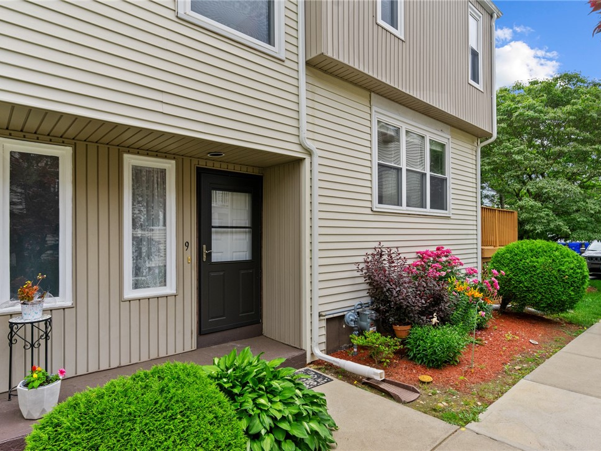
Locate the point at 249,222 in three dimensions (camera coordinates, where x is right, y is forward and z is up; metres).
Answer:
(-0.67, 4.76, 0.04)

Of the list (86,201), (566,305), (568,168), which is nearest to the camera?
(86,201)

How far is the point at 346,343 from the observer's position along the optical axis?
4.79 m

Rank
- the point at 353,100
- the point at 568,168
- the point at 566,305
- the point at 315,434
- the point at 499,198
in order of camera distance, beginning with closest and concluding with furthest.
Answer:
the point at 315,434 < the point at 353,100 < the point at 566,305 < the point at 568,168 < the point at 499,198

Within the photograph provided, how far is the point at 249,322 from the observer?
463cm

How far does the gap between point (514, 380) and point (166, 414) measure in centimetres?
370

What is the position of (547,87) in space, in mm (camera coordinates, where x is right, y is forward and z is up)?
(8545, 12264, 4758)

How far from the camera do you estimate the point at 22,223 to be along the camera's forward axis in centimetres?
314

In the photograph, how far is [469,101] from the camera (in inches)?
268

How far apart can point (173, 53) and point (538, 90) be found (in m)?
13.7

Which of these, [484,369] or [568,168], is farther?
[568,168]

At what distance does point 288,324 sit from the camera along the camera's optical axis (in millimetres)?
4410

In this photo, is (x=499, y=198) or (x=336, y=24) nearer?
(x=336, y=24)

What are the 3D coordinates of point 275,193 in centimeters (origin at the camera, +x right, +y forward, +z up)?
(-32, 466, 42)

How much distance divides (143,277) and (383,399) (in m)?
2.69

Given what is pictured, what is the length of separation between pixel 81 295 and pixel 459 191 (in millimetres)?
6569

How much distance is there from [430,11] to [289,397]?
20.3 feet

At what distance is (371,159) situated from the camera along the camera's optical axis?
17.0 ft

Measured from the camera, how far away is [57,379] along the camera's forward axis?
8.71 feet

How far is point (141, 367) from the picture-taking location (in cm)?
357

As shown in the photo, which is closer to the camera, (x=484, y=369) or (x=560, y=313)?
(x=484, y=369)

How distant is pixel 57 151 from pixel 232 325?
2612 millimetres

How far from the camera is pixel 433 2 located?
593cm
